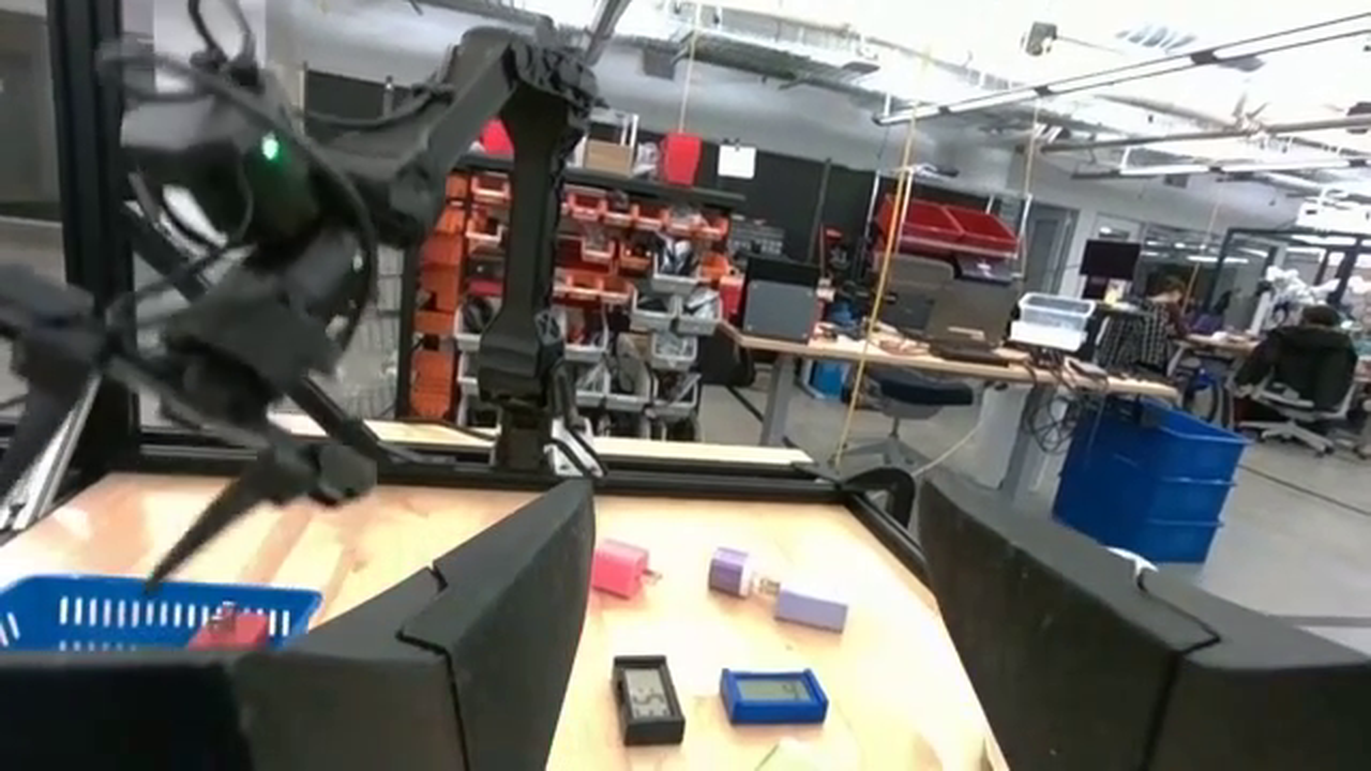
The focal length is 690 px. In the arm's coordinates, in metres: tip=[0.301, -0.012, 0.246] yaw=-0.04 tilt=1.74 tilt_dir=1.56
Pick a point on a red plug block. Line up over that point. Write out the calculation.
Red plug block: at (622, 560)
Spot straight below the gripper: below the image
Offset right in the image: about -0.042 m
Offset up in the image: about 0.396 m
Image right, in the arm's axes = (cos(yaw), sin(yaw)) = (cos(-0.04), sin(-0.04)) = (0.999, -0.040)
Image up, in the arm's axes = (-sin(yaw), cos(yaw)) = (0.040, 0.999)
Move = offset right * image right + offset up * image up = -0.042 * (0.999, -0.040) + 0.396 * (0.040, 0.999) = (-0.026, 0.397) m
New position = tip + move = (0.301, -0.012) + (-0.026, 0.397) = (0.275, 0.385) m
Length of the move = sqrt((-0.026)^2 + 0.397^2) = 0.398 m
Lined up before the move (within 0.02 m)? 0.398 >= 0.02, so no
